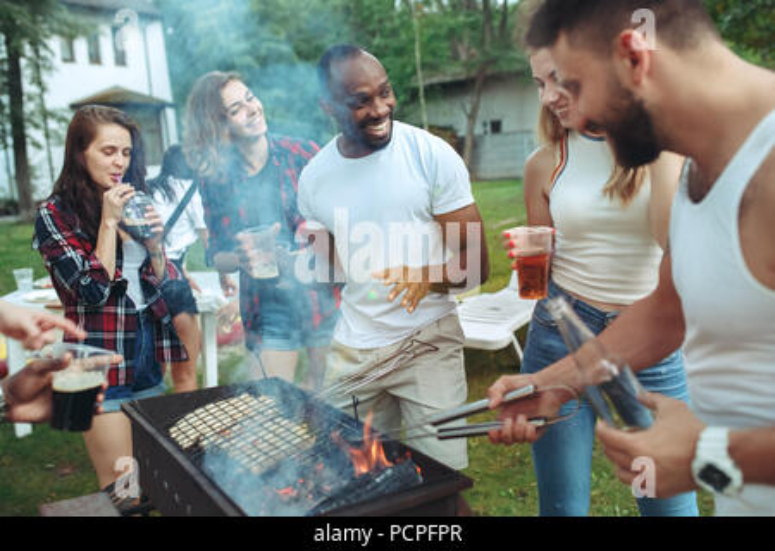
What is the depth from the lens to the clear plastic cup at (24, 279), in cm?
506.2
